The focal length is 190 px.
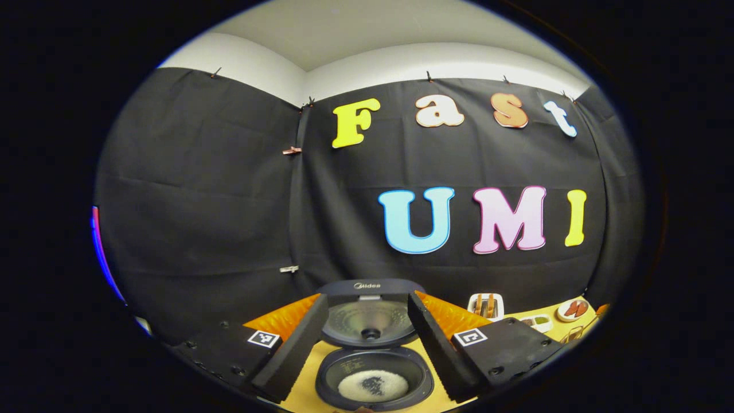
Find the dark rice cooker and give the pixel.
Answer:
(373,378)

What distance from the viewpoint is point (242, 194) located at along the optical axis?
711mm

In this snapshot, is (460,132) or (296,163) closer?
(460,132)

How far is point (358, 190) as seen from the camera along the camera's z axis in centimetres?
90.1

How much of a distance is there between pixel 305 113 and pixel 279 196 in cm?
77.3

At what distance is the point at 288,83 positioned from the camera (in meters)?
1.106

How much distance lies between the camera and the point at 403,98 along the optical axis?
0.843 meters

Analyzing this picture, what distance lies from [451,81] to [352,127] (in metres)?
0.679

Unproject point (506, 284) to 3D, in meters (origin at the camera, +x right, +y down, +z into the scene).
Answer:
(0.587, 0.369, 0.541)

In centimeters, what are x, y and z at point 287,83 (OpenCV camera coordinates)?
(-69.1, -120.6, 108.7)

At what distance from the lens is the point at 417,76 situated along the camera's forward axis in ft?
2.622

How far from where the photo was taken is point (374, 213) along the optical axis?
2.785ft

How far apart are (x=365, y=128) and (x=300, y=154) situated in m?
0.470

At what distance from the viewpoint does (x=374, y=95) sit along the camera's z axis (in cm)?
93.3

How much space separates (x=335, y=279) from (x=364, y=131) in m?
0.924

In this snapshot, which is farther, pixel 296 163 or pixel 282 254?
pixel 296 163

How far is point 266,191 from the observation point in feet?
2.794

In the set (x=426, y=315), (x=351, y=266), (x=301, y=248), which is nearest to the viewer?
(x=426, y=315)
